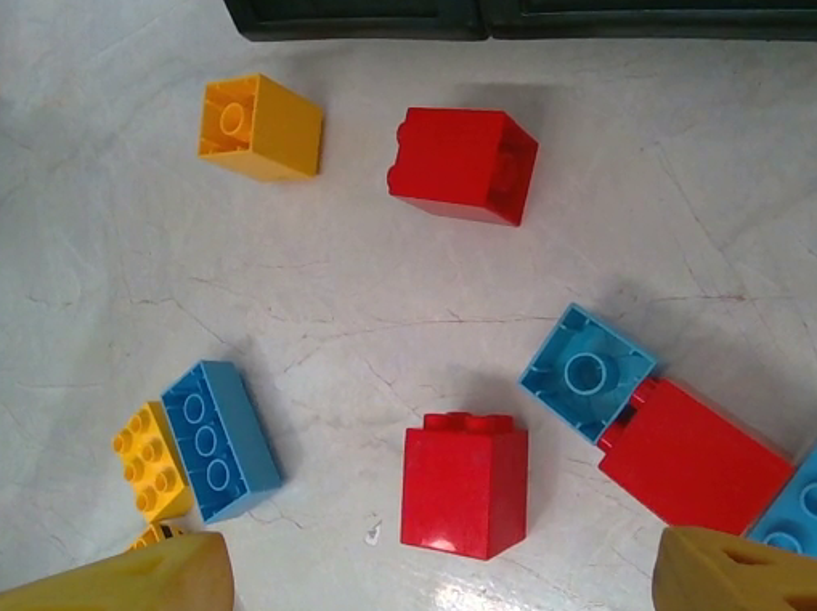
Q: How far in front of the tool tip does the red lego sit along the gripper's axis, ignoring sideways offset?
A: 88mm
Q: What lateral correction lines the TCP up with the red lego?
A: right: 9mm
